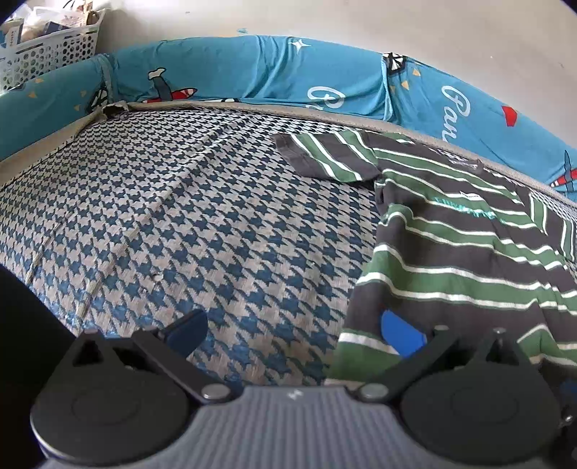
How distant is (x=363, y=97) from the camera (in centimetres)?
48.7

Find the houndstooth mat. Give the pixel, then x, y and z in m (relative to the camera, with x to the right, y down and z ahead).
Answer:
(202, 224), at (-0.088, -0.023, 0.245)

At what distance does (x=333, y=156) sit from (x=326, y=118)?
0.570 ft

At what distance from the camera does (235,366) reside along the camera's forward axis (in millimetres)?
158

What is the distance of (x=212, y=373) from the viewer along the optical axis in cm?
15.4

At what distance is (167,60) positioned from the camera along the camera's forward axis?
0.466m

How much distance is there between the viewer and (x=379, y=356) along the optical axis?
161 mm

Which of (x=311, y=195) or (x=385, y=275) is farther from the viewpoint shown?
(x=311, y=195)

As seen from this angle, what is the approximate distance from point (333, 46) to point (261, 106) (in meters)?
0.209

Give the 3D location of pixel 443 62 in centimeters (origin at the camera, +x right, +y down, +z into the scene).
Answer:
(37.2, -46.8, 47.8)

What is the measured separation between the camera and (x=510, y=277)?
0.763 ft

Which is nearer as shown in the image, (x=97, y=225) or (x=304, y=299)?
(x=304, y=299)

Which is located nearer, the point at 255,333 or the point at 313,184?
the point at 255,333

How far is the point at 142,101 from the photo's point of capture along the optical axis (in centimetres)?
50.4

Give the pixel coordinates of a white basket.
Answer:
[47, 47]

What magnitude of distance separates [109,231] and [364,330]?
0.799ft

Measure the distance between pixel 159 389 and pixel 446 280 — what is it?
9.27 inches

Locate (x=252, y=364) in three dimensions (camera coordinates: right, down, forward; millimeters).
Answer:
(-27, 75, 160)

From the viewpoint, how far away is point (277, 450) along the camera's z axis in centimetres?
4.4
